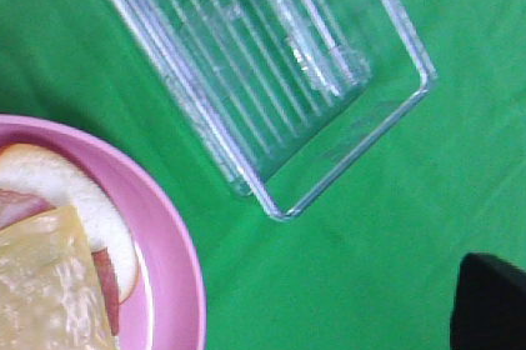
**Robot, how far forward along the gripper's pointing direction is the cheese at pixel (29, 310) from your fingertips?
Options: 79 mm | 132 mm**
132 mm

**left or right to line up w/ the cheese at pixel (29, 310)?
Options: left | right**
left

